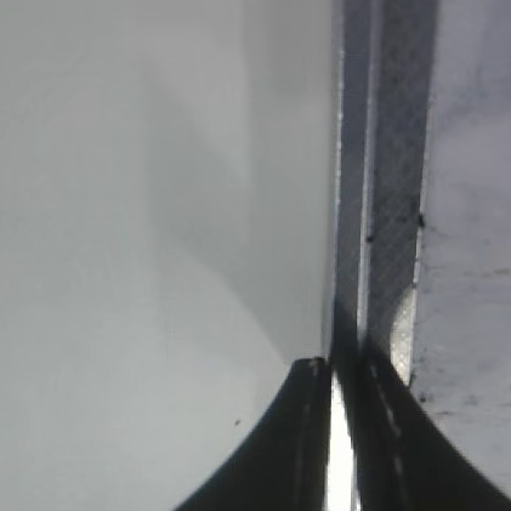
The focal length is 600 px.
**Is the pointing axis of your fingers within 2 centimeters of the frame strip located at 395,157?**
no

